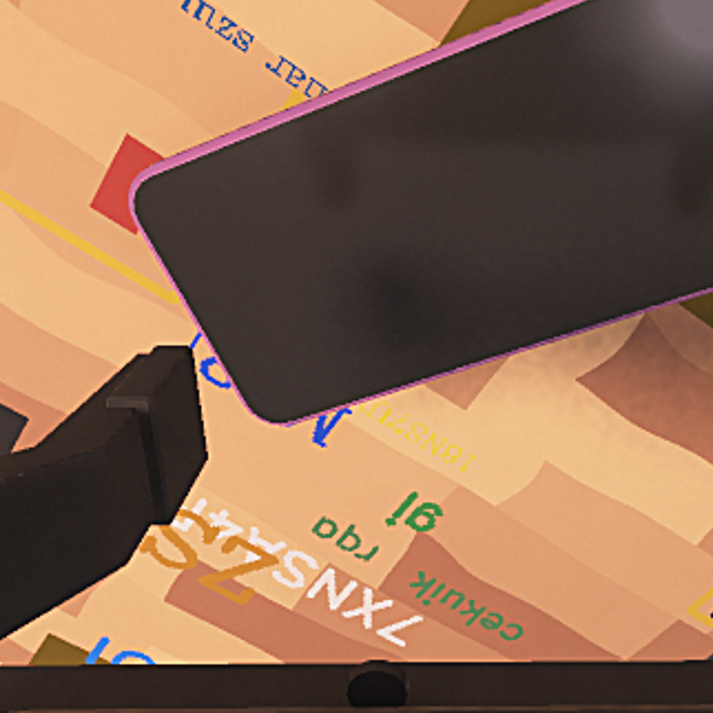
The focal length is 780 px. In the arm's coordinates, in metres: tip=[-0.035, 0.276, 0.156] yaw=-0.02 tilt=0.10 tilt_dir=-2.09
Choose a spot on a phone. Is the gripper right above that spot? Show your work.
Phone: at (508, 184)
Spot straight below the gripper: (513, 258)
Gap right in the picture ≈ -0.002 m
Gap up in the picture ≈ 0.019 m
Picture right, in the arm's axes = (cos(yaw), sin(yaw)) = (cos(-0.02), sin(-0.02)) = (1.000, -0.020)
Picture up, in the arm's axes = (-sin(yaw), cos(yaw)) = (0.020, 1.000)
Move = gap right * picture right + gap up * picture up = -0.002 * (1.000, -0.020) + 0.019 * (0.020, 1.000) = (-0.002, 0.019) m
Goal = tip + move = (-0.035, 0.276) + (-0.002, 0.019) = (-0.037, 0.295) m
Length of the move = sqrt((-0.002)^2 + 0.019^2) = 0.019 m
Lined up (within 0.02 m)? 0.019 < 0.02, so yes
